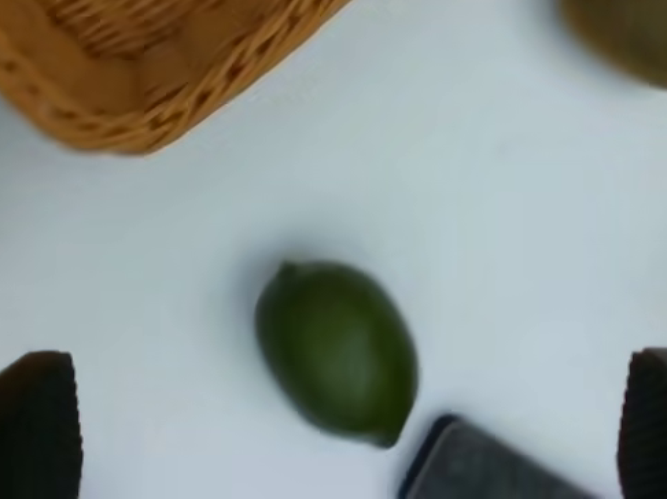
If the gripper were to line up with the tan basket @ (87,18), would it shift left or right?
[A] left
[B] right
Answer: [A]
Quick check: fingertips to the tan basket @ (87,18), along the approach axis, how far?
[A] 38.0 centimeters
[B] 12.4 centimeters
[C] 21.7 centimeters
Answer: [C]
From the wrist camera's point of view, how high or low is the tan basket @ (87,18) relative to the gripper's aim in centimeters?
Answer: 0.6 centimeters up.
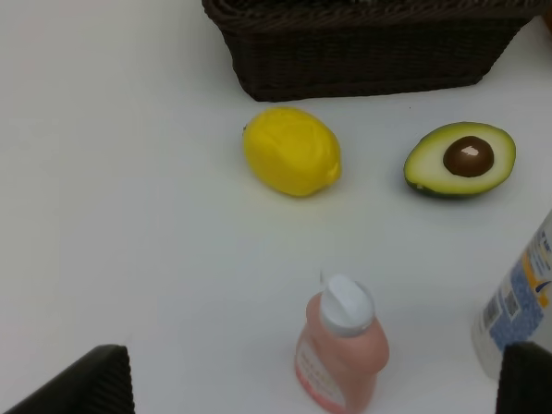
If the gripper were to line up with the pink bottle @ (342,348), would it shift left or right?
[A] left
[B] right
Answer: [B]
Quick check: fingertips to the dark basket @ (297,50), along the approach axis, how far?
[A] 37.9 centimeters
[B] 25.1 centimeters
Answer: [A]
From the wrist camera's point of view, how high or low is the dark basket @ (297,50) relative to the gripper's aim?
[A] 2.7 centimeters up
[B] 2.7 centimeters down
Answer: [A]
